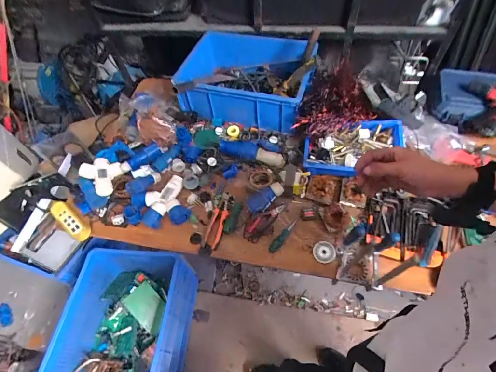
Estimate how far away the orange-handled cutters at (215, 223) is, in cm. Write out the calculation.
Edges: (228, 193), (208, 251)
Actual span across the view ≈ 20.3 cm
Span in pixels = √((228 − 208)² + (251 − 193)²) = 61 px
Focal length ≈ 280 px
Depth = focal length × actual span / span in pixels = 280 × 20.3 / 61 = 93.2 cm
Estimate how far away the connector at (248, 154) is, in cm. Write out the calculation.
Edges: (219, 143), (285, 161)
Actual span across the view ≈ 24.4 cm
Span in pixels = √((285 − 219)² + (161 − 143)²) = 68 px
Depth = focal length × actual span / span in pixels = 280 × 24.4 / 68 = 100.5 cm
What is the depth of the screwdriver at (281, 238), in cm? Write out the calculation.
Edges: (297, 219), (269, 252)
Actual span across the view ≈ 13.5 cm
Span in pixels = √((297 − 269)² + (252 − 219)²) = 43 px
Depth = focal length × actual span / span in pixels = 280 × 13.5 / 43 = 87.9 cm
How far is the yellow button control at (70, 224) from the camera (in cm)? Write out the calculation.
Edges: (51, 204), (88, 237)
Actual span across the view ≈ 16.9 cm
Span in pixels = √((88 − 51)² + (237 − 204)²) = 50 px
Depth = focal length × actual span / span in pixels = 280 × 16.9 / 50 = 94.6 cm
